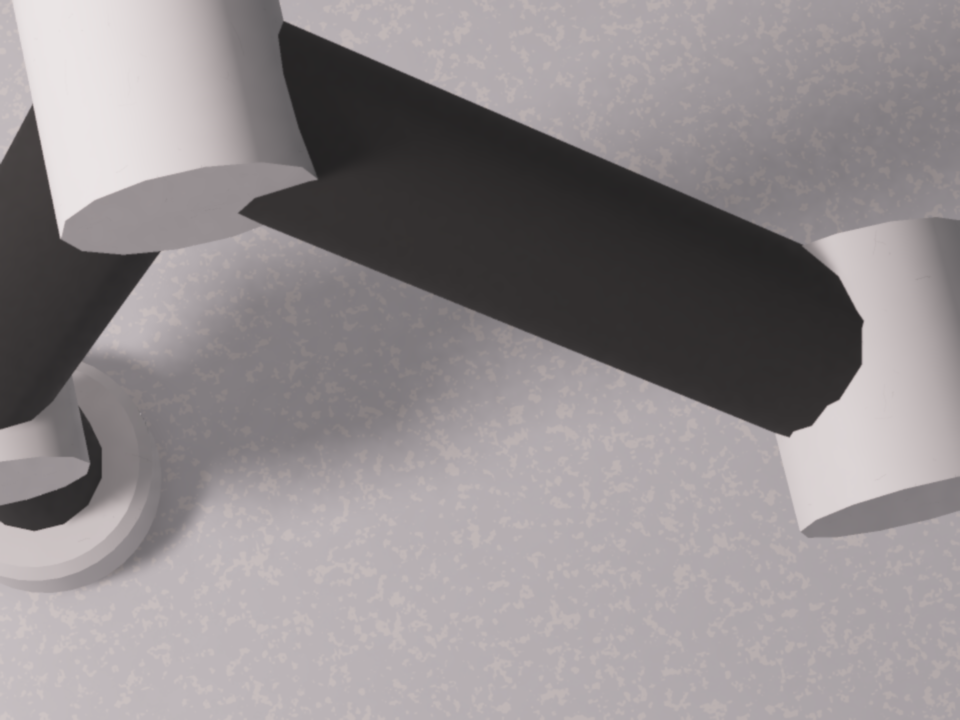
> Is it more than 60 cm from the camera to point (87, 421)?
yes
> How far is point (831, 676) from me, looking through this camera (cm)? Number only.
108.7
> Could you check if point (491, 133) is closer to the camera than 40 cm?
no
> how far is point (831, 676) from point (133, 513) in real life
In cm, please. Number only.
24.5
> Compare the depth of point (511, 536) and point (55, 37). Which is farther?
point (511, 536)
